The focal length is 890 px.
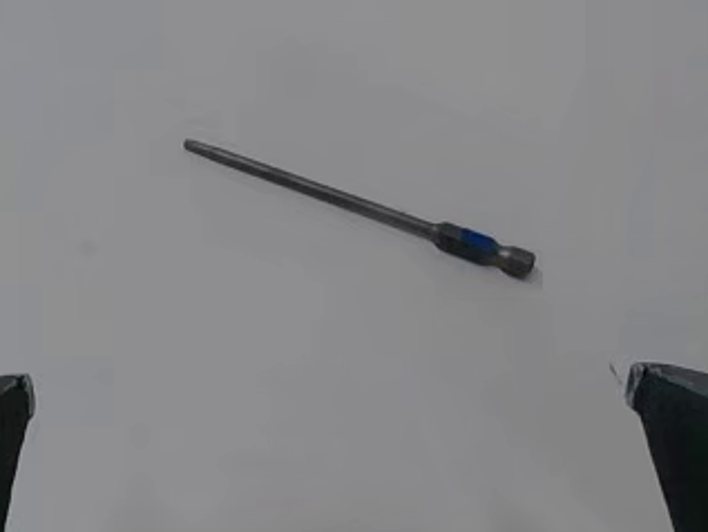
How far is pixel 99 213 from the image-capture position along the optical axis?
0.710ft

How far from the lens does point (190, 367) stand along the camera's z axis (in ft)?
0.647

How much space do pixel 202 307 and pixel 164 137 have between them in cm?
5.2

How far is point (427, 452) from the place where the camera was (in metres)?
0.192

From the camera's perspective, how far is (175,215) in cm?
22.0

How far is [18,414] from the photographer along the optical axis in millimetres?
95

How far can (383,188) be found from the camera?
0.234m

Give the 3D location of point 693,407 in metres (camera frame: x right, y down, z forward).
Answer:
(0.035, 0.015, 0.094)

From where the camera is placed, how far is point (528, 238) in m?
0.232

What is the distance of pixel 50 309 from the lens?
7.84 inches

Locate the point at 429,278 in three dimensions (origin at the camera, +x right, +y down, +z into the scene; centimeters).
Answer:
(1.8, 0.3, 22.2)

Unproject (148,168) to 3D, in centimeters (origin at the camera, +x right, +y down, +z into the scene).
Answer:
(-5.3, -2.5, 22.6)

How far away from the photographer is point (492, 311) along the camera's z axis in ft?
0.720
